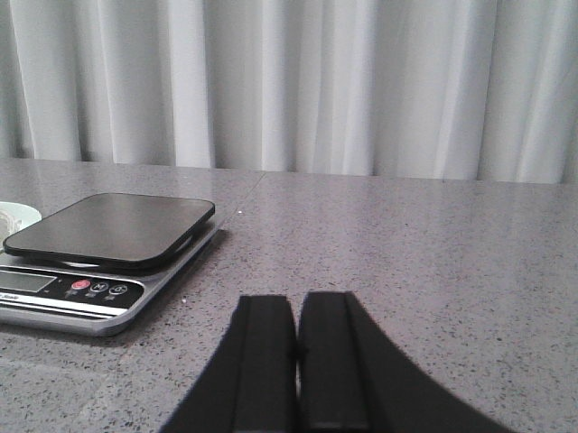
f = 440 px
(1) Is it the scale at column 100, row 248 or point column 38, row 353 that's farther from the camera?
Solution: the scale at column 100, row 248
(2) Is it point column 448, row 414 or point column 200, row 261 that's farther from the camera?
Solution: point column 200, row 261
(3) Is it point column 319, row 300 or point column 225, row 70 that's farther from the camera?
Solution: point column 225, row 70
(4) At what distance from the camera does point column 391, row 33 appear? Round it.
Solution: roughly 66 centimeters
